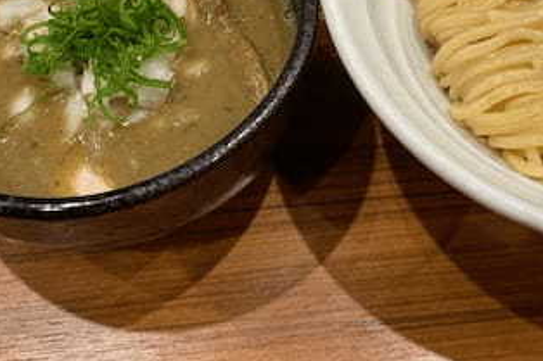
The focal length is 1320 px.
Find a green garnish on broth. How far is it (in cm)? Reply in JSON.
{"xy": [106, 38], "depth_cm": 40.0}
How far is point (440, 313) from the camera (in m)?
0.408
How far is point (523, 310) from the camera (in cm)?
40.9
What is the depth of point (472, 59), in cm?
42.5
